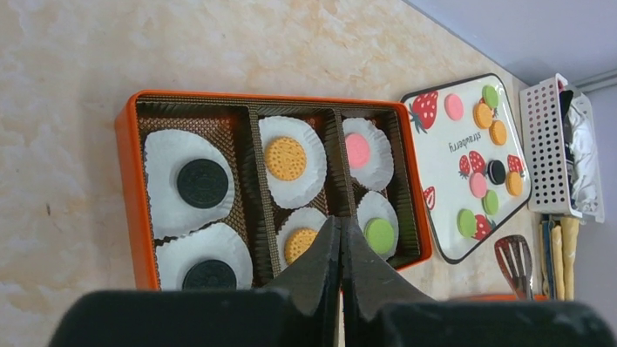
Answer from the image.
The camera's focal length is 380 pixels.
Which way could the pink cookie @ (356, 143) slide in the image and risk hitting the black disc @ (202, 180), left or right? left
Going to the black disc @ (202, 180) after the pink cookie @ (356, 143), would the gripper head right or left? left
